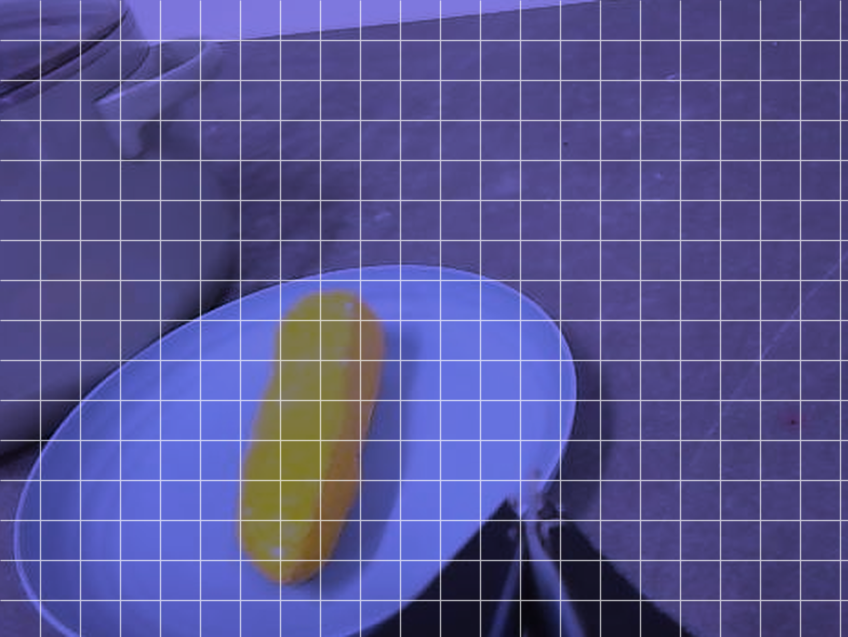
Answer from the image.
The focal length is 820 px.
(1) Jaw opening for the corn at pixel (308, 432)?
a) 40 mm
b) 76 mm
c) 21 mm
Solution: a) 40 mm
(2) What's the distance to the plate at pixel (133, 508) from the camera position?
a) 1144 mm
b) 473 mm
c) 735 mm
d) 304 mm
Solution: d) 304 mm
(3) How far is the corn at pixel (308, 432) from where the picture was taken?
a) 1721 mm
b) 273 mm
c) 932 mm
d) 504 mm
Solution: b) 273 mm
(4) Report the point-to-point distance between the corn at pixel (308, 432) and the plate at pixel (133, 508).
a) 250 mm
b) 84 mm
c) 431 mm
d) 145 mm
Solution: b) 84 mm
